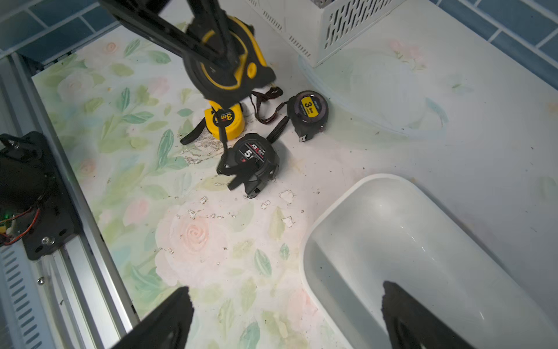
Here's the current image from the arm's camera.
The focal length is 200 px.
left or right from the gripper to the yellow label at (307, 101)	right
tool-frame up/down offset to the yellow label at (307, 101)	5.4 centimeters up
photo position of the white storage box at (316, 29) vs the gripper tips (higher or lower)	higher
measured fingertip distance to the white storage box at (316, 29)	33.8 centimeters
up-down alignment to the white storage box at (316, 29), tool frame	14.5 centimeters up
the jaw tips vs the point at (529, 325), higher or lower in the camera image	higher
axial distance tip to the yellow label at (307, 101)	25.2 centimeters
